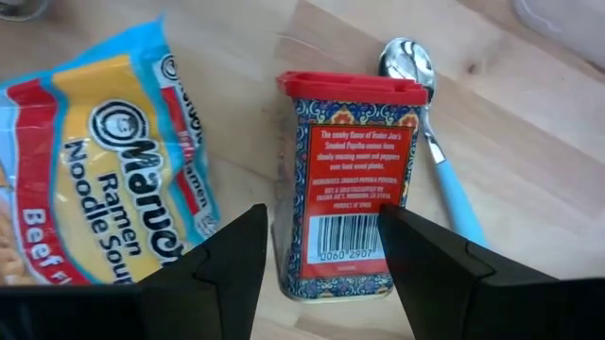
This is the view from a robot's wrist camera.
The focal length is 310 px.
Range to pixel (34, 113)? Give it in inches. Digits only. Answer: 4.8
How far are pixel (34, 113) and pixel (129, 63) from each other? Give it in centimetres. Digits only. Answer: 4.7
